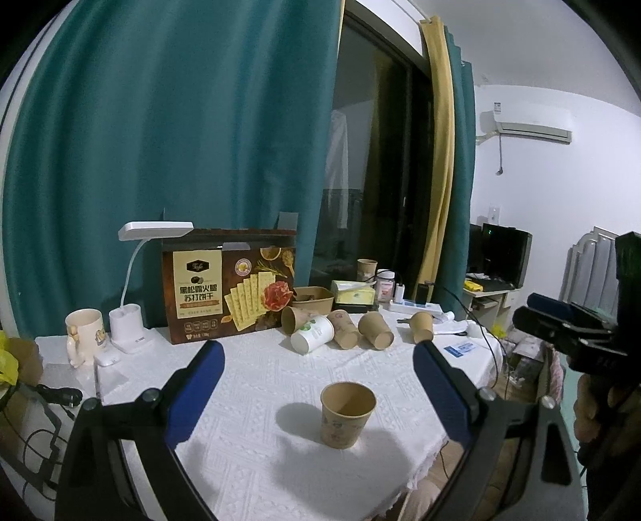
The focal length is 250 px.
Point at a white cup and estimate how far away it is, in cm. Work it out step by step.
Location: (317, 332)
Opposite edges: (292, 346), (331, 323)
Span in pixels = √((331 − 292)² + (346 − 323)²) = 45 px
Real span ≈ 10.5 cm
Depth = focal length × real span ÷ span in pixels = 250 × 10.5 ÷ 45 = 58.3 cm
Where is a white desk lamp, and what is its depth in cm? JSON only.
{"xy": [130, 335], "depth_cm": 42.6}
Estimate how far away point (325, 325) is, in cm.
56.0
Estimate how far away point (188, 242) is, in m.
0.46
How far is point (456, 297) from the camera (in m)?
1.18
